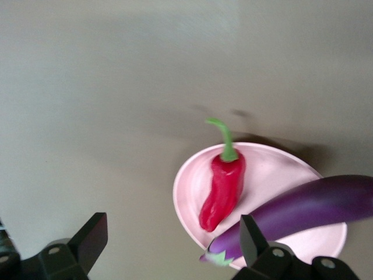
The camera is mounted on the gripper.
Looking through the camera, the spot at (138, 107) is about 30.4 centimeters away.
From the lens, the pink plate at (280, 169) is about 24.8 centimeters away.
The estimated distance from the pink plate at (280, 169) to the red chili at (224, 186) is 6.5 centimeters.
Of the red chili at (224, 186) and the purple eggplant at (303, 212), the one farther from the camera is the red chili.
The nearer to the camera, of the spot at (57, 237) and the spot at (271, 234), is the spot at (271, 234).
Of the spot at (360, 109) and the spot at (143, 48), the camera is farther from the spot at (143, 48).
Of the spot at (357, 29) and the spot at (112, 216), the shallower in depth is the spot at (357, 29).
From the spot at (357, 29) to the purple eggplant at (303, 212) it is 15.7 centimeters.
